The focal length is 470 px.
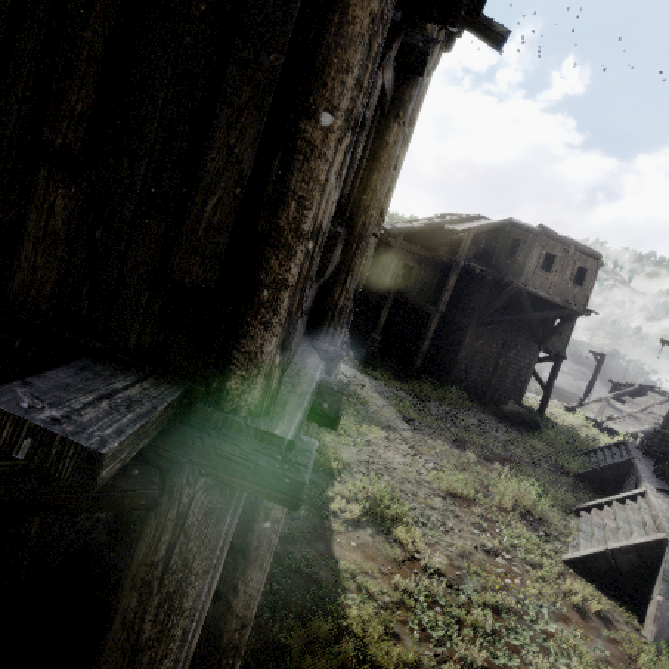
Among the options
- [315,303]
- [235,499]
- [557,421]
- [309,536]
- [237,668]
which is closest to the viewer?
[235,499]

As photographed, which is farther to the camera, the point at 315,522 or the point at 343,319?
the point at 315,522

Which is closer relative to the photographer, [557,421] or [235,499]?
[235,499]

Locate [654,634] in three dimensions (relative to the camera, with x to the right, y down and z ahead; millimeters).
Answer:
(6038, 5612, 8897)

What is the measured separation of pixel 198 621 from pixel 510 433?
20.9m

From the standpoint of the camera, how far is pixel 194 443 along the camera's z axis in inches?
84.9

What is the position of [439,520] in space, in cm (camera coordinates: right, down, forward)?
(239, 416, 1079)

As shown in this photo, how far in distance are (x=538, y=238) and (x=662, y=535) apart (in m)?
15.5

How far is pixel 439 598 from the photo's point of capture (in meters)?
8.02

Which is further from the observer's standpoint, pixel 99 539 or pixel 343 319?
pixel 99 539

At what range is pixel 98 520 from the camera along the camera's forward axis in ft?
21.0

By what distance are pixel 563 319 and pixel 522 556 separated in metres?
17.9

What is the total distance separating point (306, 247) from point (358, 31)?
95cm

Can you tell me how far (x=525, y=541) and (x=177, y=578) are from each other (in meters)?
10.9

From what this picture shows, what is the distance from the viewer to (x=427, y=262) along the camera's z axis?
85.2 feet

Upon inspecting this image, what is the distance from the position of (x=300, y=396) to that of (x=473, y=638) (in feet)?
22.6

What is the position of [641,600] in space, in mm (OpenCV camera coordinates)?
(6608, 5680, 10131)

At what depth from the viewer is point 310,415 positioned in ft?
10.3

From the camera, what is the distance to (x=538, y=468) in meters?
16.9

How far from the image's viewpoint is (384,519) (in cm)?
1007

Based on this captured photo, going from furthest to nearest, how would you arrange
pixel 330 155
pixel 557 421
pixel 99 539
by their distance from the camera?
pixel 557 421 > pixel 99 539 > pixel 330 155

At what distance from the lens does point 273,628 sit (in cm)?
649

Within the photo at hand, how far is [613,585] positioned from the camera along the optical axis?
10459mm
